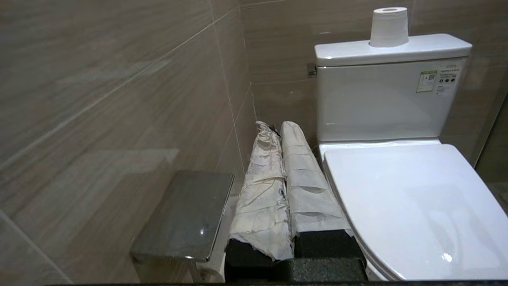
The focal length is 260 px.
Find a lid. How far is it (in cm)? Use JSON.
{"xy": [438, 46], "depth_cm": 73.7}
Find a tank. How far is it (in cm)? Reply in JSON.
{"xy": [387, 86], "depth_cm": 79.5}
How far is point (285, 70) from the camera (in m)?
1.07
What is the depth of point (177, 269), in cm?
44.5
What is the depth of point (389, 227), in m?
0.60
